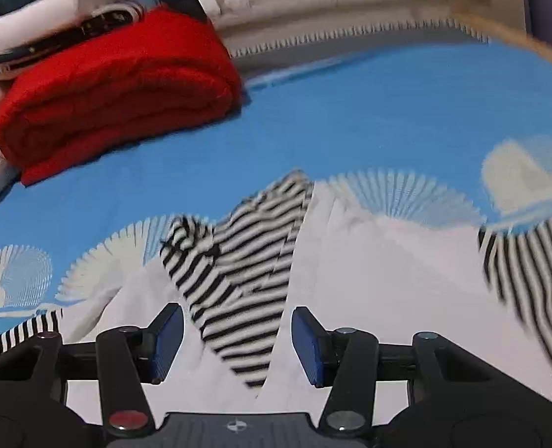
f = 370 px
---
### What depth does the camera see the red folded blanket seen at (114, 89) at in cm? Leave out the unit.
64.7

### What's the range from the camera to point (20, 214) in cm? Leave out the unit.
66.0

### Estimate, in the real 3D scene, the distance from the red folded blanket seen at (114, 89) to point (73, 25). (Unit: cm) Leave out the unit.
22.3

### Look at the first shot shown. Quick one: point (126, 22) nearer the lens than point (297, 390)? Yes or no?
no

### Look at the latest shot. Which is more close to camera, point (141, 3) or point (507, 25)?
point (141, 3)

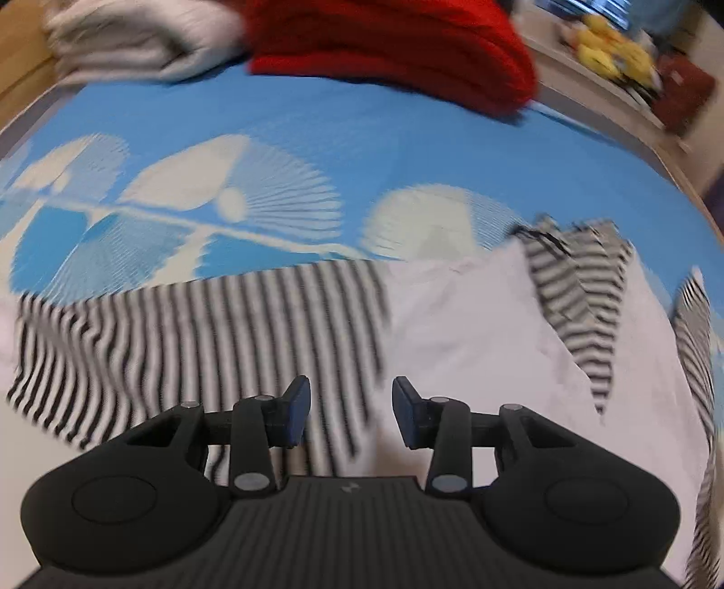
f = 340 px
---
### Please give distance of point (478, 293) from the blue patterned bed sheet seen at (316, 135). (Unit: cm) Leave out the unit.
31.1

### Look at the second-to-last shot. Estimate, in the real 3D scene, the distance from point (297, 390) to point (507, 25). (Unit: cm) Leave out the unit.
142.7

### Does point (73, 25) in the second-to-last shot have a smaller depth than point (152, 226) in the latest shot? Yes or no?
no

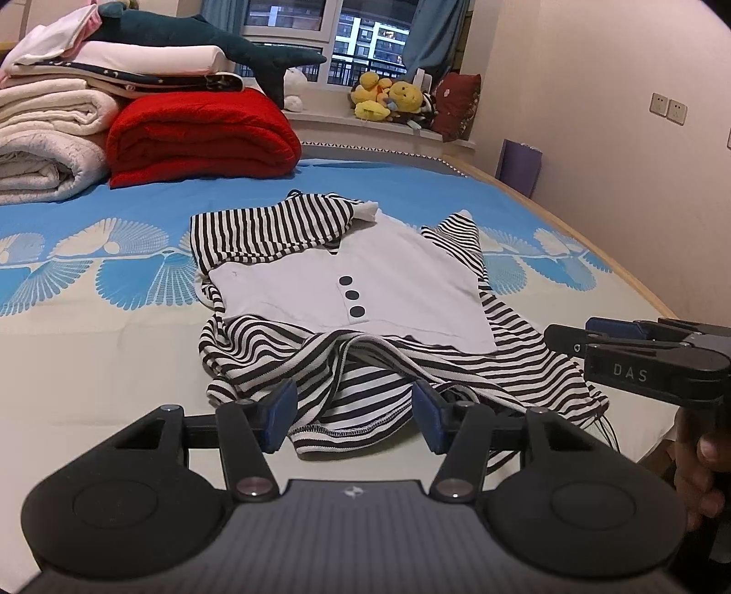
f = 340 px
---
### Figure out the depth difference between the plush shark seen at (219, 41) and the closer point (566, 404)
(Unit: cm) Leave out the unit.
39.9

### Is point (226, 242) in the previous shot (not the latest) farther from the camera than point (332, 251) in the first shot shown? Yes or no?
no

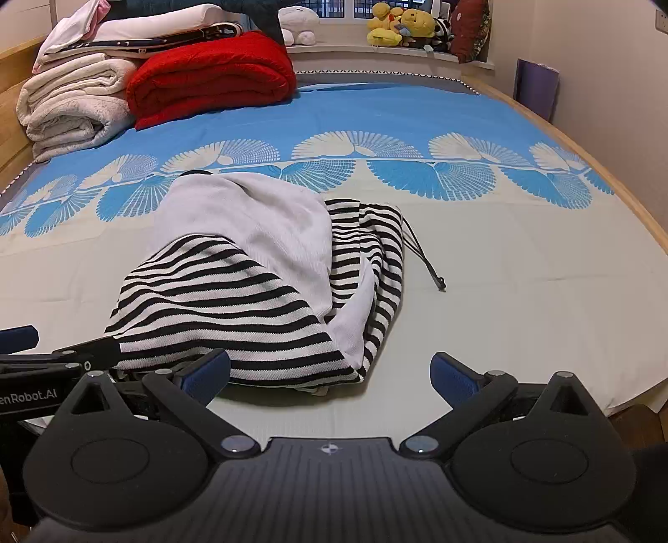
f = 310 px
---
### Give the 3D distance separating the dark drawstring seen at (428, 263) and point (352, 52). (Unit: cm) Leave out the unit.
129.8

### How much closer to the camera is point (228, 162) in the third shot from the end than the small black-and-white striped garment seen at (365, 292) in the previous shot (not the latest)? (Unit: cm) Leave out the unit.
13.1

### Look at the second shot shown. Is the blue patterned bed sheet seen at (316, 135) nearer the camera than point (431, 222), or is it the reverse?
point (431, 222)

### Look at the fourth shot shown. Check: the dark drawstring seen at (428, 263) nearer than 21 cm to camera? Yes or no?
no

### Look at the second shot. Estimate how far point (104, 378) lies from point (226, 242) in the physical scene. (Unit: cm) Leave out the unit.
17.7

